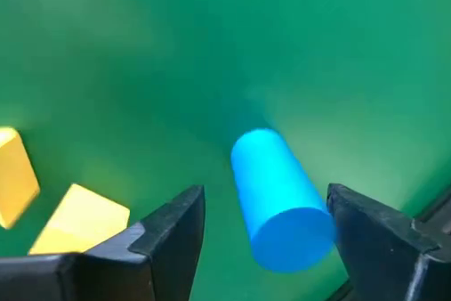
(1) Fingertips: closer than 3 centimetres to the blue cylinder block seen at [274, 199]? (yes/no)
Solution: yes
